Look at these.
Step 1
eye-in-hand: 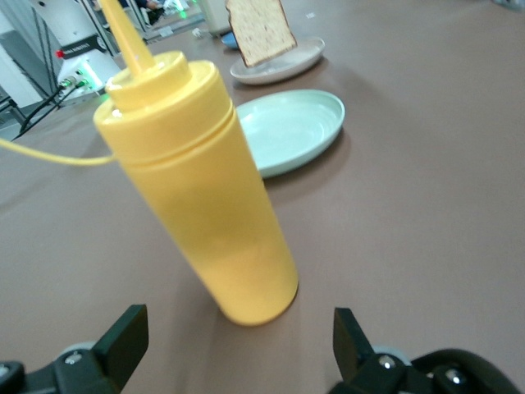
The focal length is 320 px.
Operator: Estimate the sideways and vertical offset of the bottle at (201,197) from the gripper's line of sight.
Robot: 19 millimetres to the left, 61 millimetres up
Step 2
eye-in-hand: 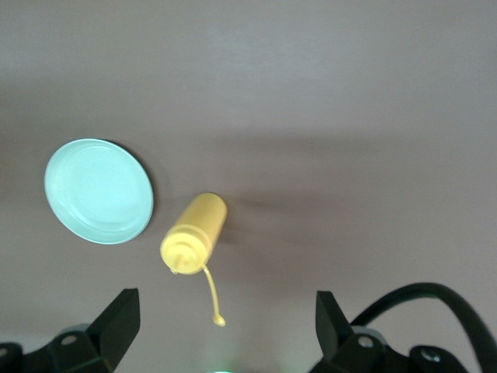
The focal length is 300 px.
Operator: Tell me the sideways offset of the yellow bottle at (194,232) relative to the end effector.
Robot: 61 millimetres to the left
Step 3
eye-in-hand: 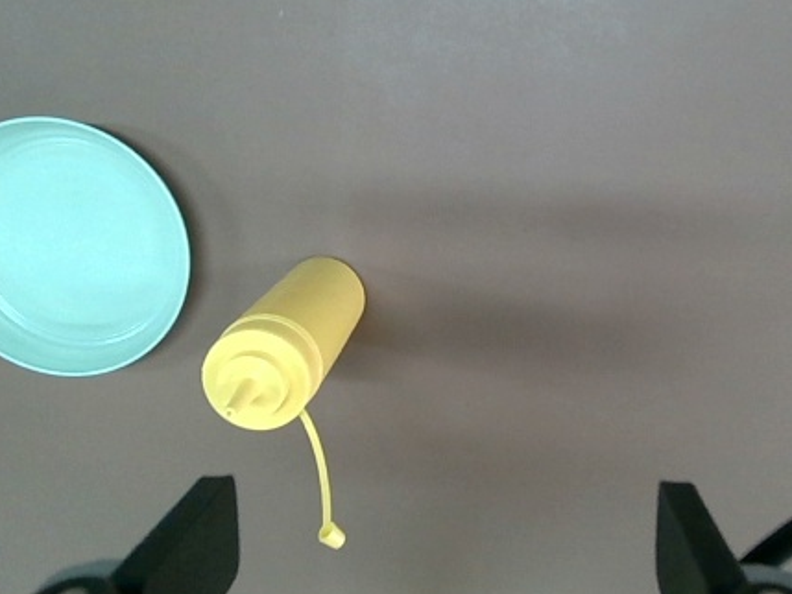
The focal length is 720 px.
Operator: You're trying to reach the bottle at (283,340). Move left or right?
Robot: Left
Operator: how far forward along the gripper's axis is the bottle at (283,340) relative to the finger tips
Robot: 232 millimetres
